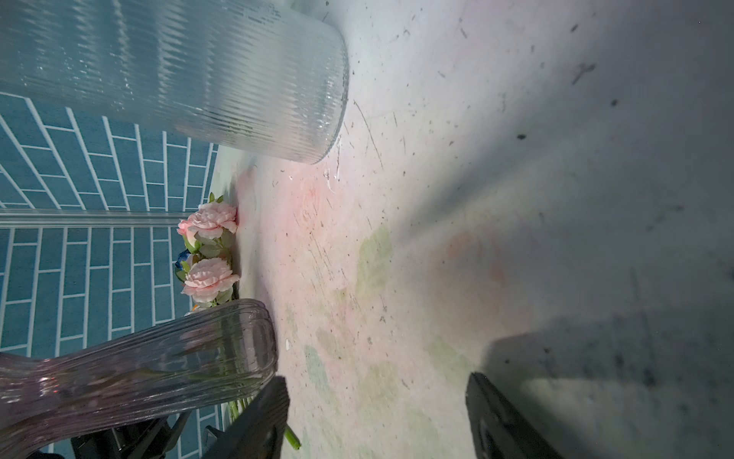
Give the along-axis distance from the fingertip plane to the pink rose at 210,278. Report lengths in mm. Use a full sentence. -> Measured along the approach axis, the fingertips are short of the pink rose at 210,278 by 263 mm.
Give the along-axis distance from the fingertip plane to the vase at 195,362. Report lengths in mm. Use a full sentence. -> Measured along the approach axis, the fingertips are short of the vase at 195,362 by 118 mm.
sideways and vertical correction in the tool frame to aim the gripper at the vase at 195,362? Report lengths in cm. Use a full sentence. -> Aligning the claw with the vase at 195,362 in the gripper's own frame takes 18.0 cm to the left and 13.6 cm down.
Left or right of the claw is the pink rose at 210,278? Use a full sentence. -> Relative to the gripper, the pink rose at 210,278 is on the left.
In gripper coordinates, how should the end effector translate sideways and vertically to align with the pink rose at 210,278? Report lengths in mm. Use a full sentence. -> The alignment correction needed for the pink rose at 210,278 in gripper coordinates is 247 mm to the left and 142 mm down.
